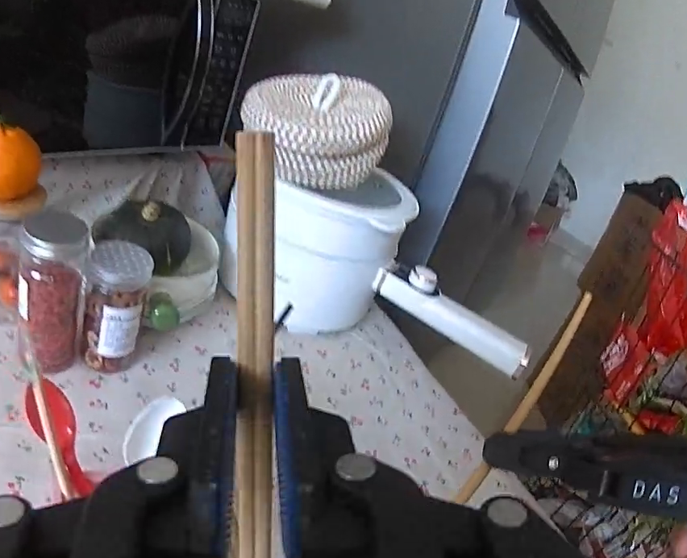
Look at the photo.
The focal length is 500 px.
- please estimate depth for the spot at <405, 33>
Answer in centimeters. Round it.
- ~70 centimetres.
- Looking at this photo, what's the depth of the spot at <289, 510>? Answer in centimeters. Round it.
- ~7 centimetres.
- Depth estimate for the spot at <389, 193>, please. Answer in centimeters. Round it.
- ~62 centimetres.
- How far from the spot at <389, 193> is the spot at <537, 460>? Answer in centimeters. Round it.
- ~46 centimetres.
